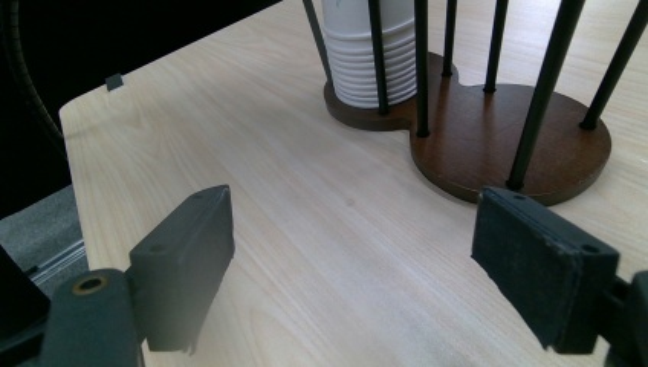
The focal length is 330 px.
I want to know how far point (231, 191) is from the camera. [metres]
I'd estimate 0.233 m.
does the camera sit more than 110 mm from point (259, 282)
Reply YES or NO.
YES.
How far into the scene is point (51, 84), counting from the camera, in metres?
It's about 1.008 m away.
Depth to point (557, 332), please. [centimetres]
6.7 cm, roughly.
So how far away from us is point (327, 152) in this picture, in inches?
Its depth is about 9.4 in.
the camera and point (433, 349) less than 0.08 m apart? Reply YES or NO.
NO.
